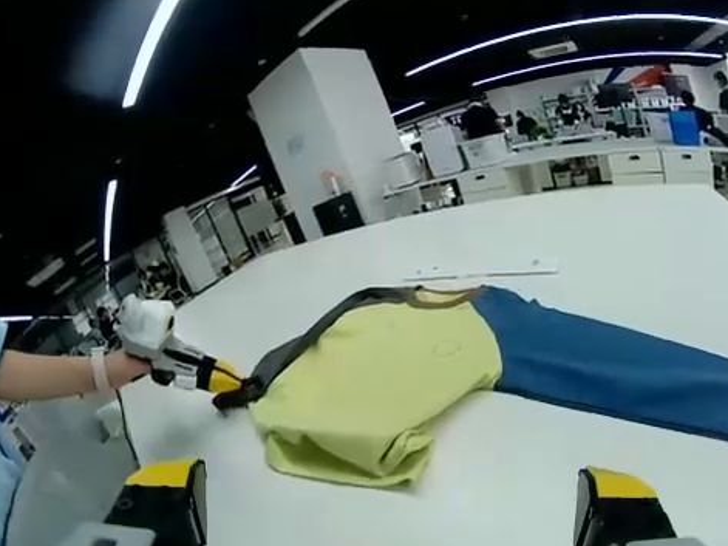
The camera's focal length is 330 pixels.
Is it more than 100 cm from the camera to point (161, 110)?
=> yes
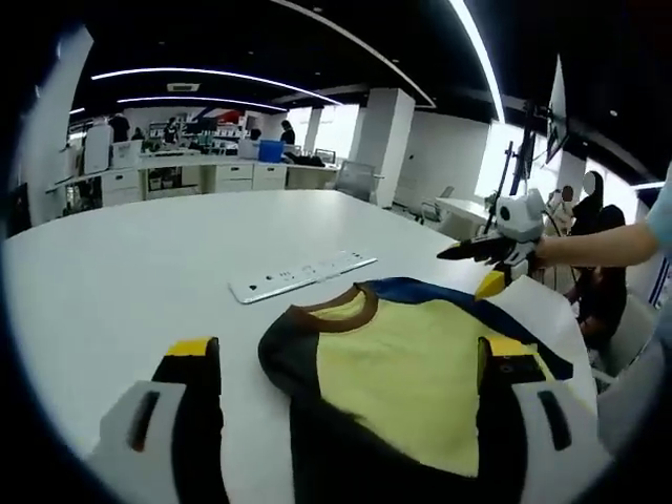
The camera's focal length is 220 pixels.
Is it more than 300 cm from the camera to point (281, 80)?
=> yes
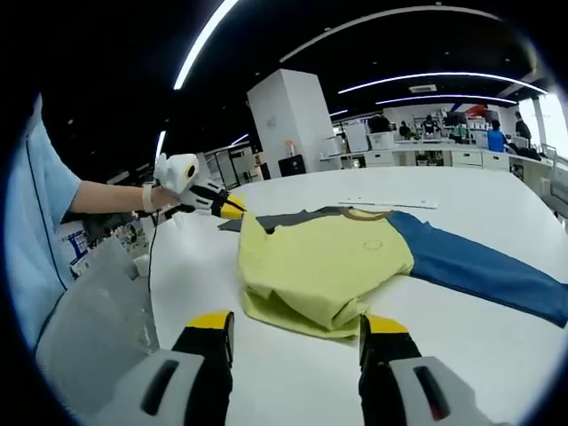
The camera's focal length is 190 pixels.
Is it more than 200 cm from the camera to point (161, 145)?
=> yes
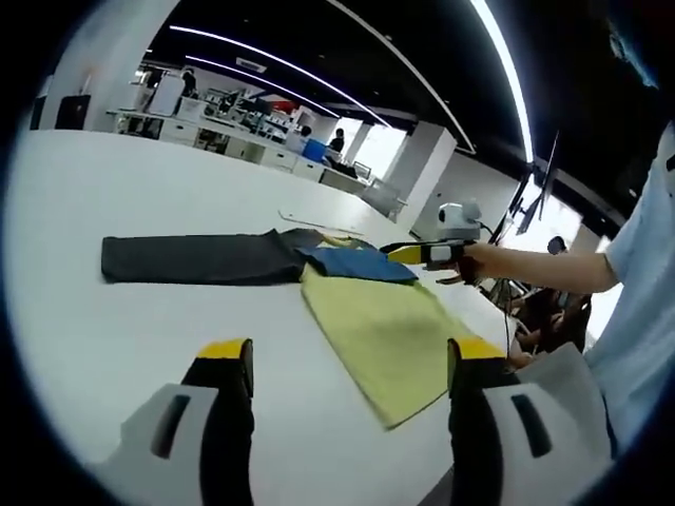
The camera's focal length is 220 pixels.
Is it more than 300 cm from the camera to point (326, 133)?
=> yes
